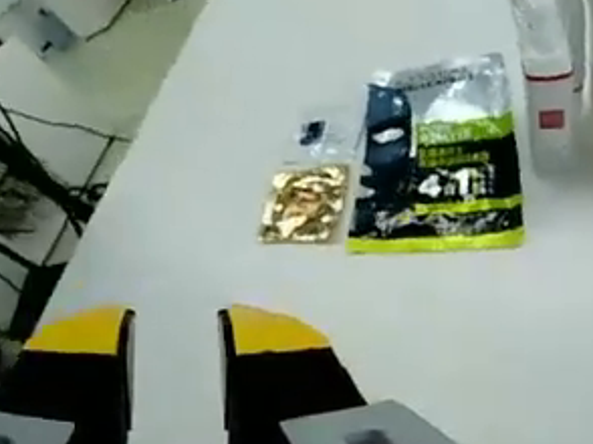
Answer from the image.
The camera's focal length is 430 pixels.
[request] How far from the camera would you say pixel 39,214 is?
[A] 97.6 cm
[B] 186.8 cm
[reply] [B] 186.8 cm
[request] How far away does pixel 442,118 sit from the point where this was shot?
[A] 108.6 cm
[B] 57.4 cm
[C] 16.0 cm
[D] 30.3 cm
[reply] [D] 30.3 cm
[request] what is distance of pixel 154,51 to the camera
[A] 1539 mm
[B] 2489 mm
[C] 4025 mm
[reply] [B] 2489 mm
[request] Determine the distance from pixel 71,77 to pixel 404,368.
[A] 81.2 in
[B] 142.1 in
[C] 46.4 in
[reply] [B] 142.1 in
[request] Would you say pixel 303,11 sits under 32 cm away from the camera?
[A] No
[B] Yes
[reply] [A] No
